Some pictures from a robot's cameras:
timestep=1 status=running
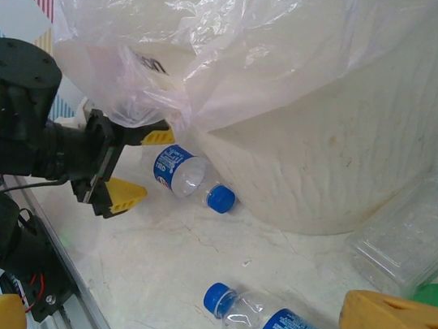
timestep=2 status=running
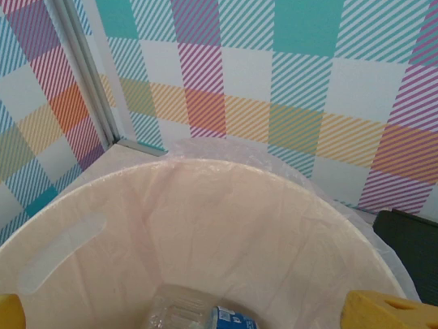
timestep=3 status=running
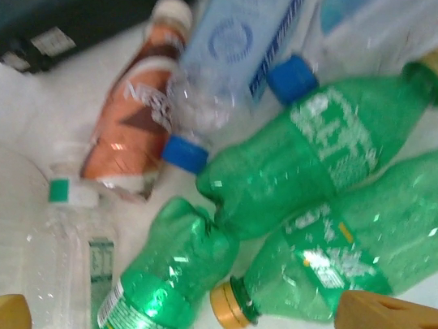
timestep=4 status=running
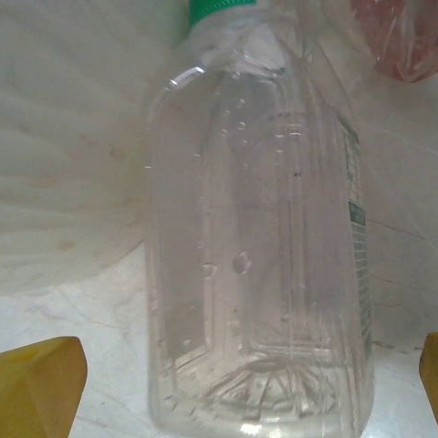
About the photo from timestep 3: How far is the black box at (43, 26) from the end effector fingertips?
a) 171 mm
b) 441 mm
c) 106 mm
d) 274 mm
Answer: d
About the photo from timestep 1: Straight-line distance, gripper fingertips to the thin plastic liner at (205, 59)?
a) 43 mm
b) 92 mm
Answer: b
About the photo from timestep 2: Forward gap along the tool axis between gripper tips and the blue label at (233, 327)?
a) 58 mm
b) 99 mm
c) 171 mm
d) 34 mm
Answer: c
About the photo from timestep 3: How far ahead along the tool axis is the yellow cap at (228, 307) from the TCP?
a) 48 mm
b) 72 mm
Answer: b
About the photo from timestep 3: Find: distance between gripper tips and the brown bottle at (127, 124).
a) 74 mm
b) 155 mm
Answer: b
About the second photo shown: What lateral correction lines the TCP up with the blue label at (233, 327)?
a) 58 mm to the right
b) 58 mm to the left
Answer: a
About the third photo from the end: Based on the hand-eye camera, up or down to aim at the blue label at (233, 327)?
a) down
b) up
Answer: a
